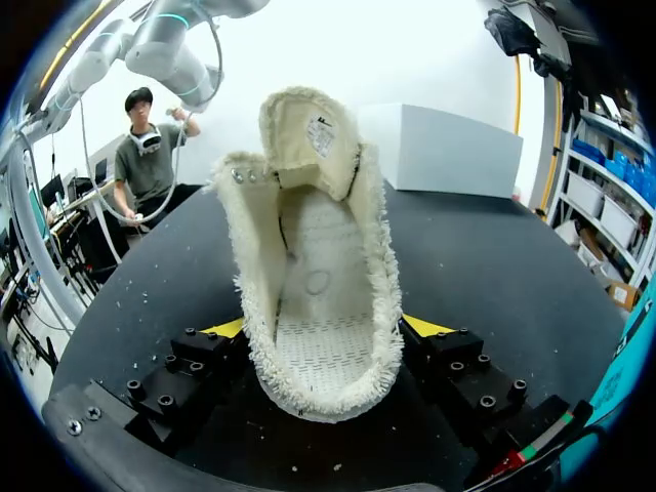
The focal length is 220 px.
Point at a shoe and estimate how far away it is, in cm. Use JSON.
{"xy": [303, 204], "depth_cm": 16.6}
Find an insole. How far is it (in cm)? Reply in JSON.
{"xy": [324, 333], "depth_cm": 10.5}
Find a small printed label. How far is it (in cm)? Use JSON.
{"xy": [320, 130], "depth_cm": 14.0}
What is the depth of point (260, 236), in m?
0.123
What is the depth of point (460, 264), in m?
0.175
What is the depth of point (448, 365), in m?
0.062
